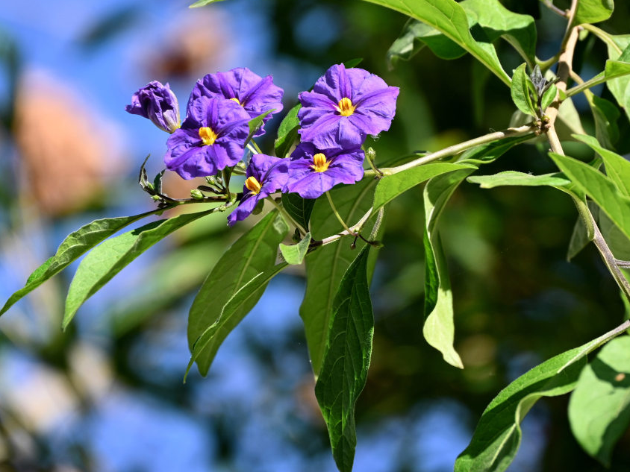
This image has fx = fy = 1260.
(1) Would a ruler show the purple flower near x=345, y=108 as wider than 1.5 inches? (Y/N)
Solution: N
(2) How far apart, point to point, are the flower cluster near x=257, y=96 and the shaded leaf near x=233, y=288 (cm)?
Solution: 5.2
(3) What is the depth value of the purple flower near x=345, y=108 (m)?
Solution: 0.299
